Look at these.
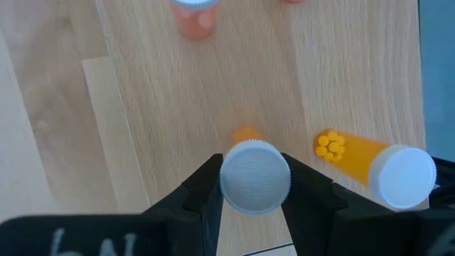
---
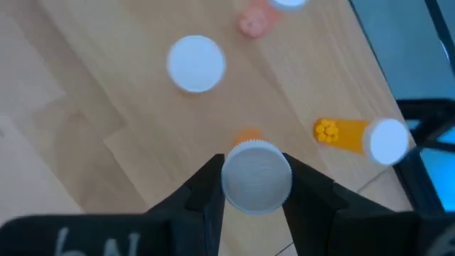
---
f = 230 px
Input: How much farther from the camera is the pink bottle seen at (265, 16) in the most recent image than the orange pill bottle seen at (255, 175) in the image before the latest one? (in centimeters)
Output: 7.5 centimeters
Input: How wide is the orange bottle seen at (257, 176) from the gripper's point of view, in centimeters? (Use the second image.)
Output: ~2.6 centimeters
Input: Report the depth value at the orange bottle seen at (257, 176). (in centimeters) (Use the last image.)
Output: ~8.1 centimeters
